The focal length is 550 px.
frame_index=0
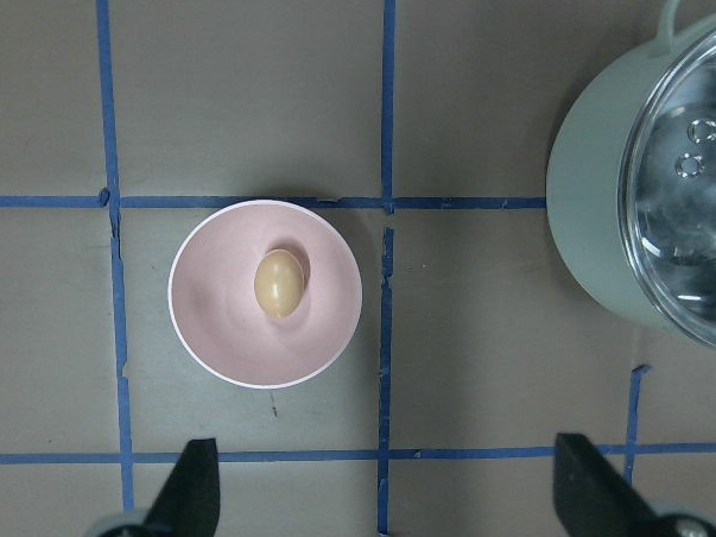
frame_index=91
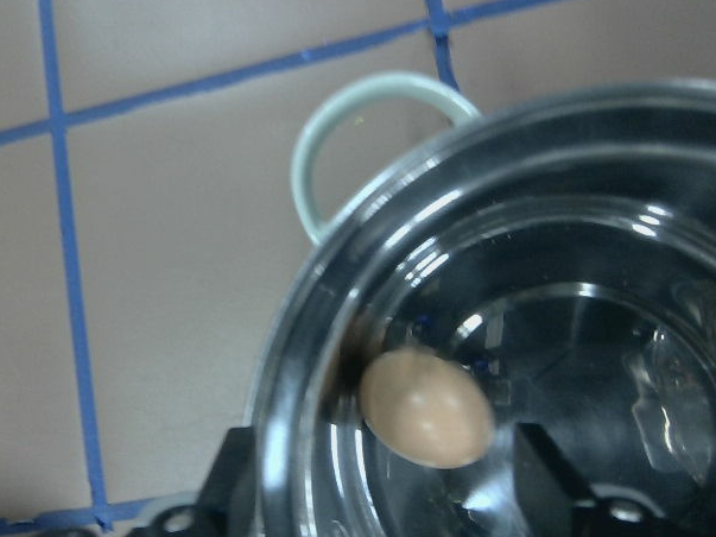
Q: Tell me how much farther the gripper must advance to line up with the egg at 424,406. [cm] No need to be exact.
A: About 6 cm
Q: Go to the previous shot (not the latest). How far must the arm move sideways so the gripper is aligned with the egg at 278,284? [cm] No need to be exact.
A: Left by 7 cm
